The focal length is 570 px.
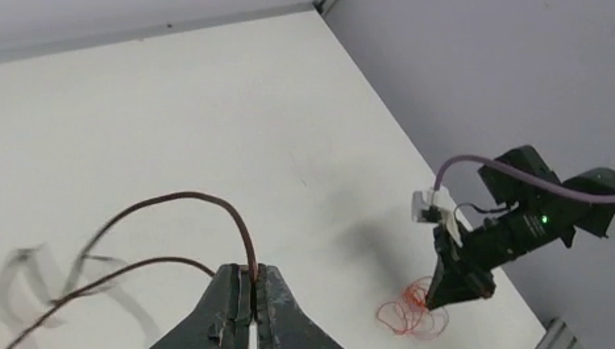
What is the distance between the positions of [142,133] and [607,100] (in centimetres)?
66.1

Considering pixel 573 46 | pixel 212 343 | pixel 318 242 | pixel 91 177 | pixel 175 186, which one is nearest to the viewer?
pixel 212 343

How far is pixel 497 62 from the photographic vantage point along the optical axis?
94.8 cm

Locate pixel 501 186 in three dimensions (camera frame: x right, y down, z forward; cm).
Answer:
(23.5, 1.5, 72.1)

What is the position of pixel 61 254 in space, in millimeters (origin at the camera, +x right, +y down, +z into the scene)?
(-259, 84, 576)

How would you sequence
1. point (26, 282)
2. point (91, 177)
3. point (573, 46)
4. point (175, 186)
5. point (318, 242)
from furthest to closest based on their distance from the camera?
point (573, 46), point (318, 242), point (175, 186), point (91, 177), point (26, 282)

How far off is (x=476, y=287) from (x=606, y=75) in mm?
376

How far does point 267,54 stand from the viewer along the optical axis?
94.5 centimetres

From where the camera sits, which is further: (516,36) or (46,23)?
(516,36)

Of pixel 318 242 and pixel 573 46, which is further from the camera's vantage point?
pixel 573 46

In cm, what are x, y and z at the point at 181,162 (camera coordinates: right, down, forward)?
(-16.4, -1.5, 72.9)

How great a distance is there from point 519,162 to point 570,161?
0.252 meters

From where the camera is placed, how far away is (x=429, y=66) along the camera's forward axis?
3.351ft

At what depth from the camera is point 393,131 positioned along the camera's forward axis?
1.030m

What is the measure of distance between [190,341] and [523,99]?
0.932 m

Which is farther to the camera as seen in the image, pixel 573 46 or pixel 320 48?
pixel 320 48

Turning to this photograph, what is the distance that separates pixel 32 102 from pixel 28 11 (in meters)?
0.103

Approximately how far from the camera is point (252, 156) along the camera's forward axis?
805 mm

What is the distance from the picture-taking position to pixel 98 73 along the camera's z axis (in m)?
0.729

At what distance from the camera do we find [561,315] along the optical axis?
1.022 m

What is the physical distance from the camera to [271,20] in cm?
100.3

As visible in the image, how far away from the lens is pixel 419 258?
2.931 feet

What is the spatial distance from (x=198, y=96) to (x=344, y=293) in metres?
0.340
